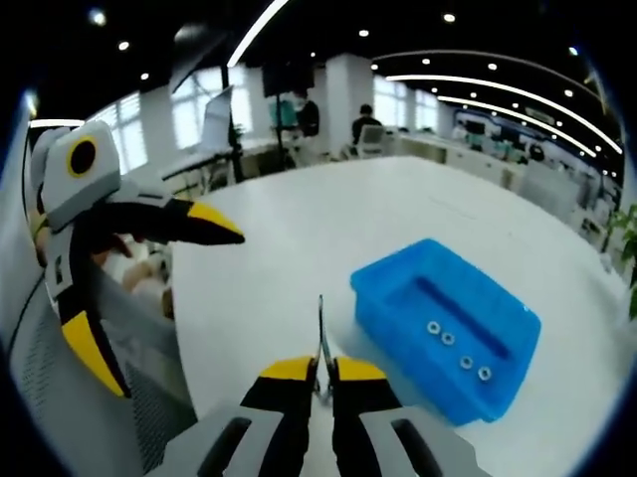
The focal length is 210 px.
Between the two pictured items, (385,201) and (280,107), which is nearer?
(385,201)

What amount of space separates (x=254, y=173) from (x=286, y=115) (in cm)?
97.1

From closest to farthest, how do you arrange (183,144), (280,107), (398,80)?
(280,107) → (183,144) → (398,80)

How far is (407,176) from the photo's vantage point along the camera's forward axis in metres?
0.65

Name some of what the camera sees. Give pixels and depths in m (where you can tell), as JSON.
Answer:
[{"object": "tweezers", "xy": [320, 333]}, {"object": "blue container", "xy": [438, 398], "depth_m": 0.117}]

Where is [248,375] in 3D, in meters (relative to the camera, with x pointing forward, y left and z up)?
(0.155, 0.064, -0.106)

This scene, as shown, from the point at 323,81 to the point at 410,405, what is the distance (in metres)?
4.73

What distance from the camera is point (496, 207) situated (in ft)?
1.50

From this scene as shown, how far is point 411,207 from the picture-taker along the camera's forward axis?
42.9cm

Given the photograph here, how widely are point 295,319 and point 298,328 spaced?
1.2 centimetres

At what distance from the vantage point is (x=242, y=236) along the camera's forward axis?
5.70 inches

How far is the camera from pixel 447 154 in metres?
2.03

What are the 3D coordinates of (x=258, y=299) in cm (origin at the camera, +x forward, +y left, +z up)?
(23.1, 7.2, -5.2)

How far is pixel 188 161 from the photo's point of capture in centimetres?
58.7

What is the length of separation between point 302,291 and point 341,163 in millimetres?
719

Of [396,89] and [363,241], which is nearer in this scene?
[363,241]

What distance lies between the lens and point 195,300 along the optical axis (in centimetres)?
22.6

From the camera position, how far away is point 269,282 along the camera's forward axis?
9.97 inches
